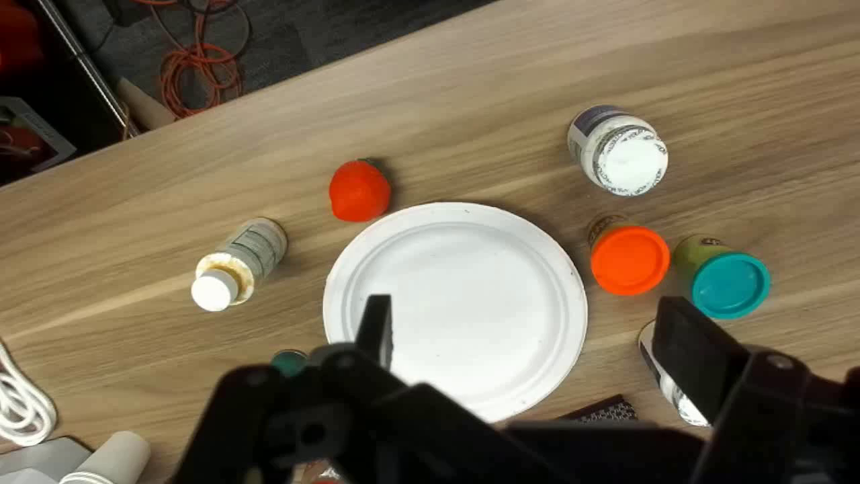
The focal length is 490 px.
Question: Could you tell me the width of the white bottle at [616, 146]?
A: 1.1 in
B: 3.0 in
C: 1.8 in
D: 4.9 in
Answer: C

Question: Please report the distance between the lens and the white bottle at [616, 146].
A: 34.9 in
B: 19.7 in
C: 11.1 in
Answer: C

